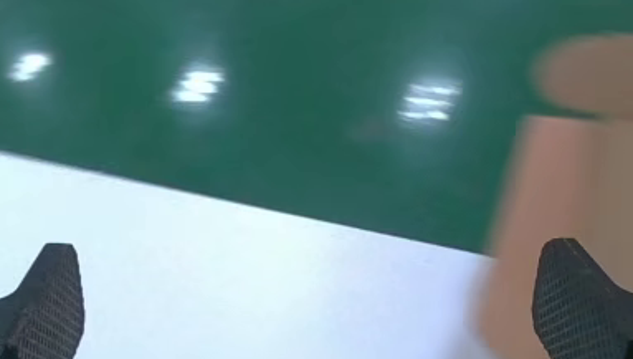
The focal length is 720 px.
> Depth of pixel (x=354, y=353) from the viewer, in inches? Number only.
19.5
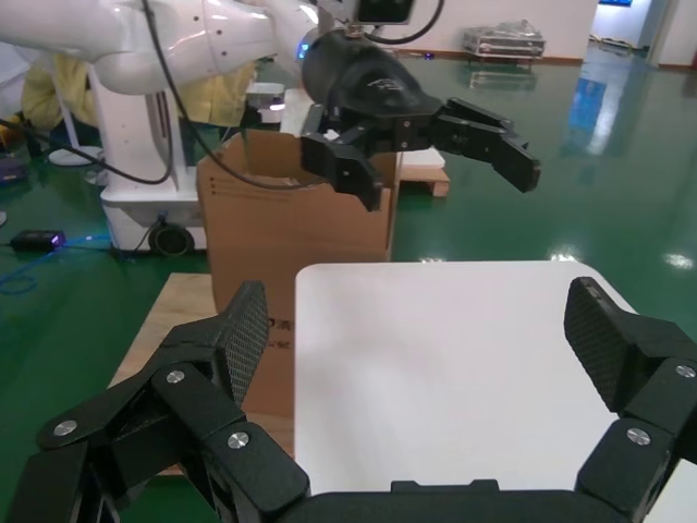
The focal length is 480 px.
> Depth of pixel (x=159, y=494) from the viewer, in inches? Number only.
51.7
